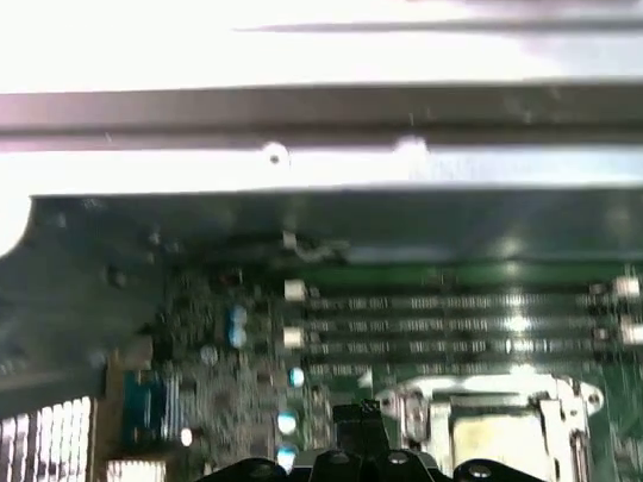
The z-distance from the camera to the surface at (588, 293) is 21.8 cm.
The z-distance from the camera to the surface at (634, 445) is 20.7 cm.
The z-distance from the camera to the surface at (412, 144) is 7.9 cm.
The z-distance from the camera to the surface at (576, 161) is 7.8 cm.
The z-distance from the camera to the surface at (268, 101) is 8.1 cm.
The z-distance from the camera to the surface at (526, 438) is 20.1 cm.
